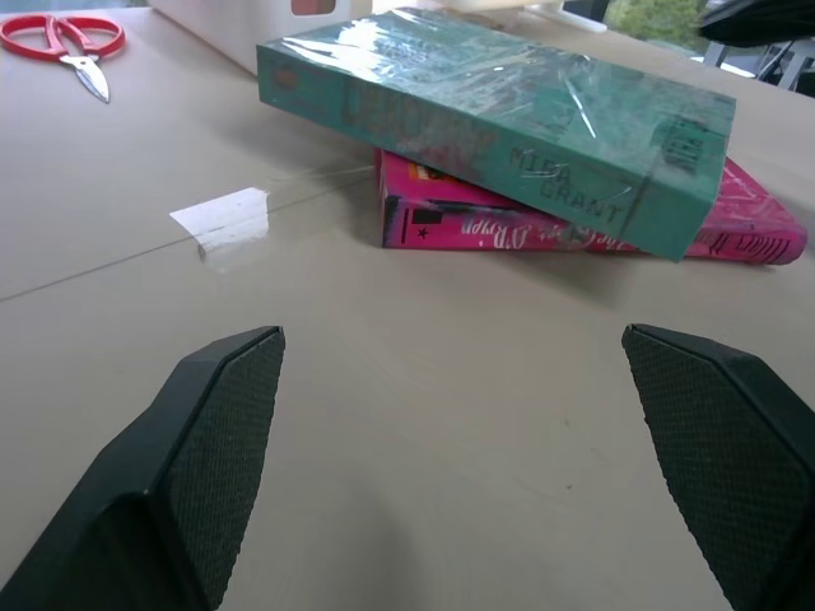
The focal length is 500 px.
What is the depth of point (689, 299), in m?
0.242
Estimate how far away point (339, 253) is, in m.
0.236
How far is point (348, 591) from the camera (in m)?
0.127
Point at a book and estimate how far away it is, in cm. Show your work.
Pixel: (511, 113)
Opposite edges: (257, 51), (718, 183)
Size in pixels = √((718 - 257)² + (183 - 51)²) = 480 px
Actual size ≈ 22.8 cm
Distance from the camera = focal length × actual size / size in pixels = 500 × 22.8 / 480 = 23.8 cm
